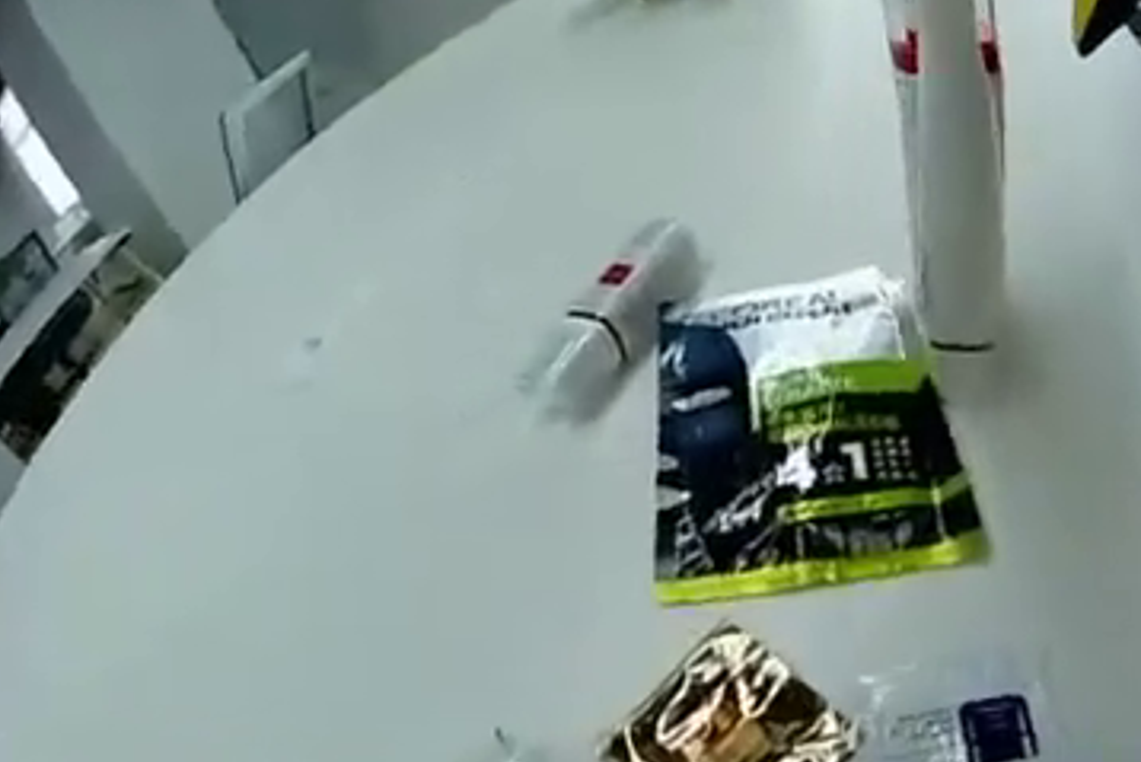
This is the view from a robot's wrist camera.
(1) will need to grip the green-and-black packet, how wide is it
Use cm. Just the number.
Solution: 12
(2) how far between the green-and-black packet near (801,432) and the gold sachet near (728,744)
Use cm. Just the number.
Solution: 12
(3) quick check: the gold sachet or the green-and-black packet closer to cam?
Solution: gold sachet
(4) Tell me the distance between the camera and the tube. Use cm. Just the number.
Solution: 17
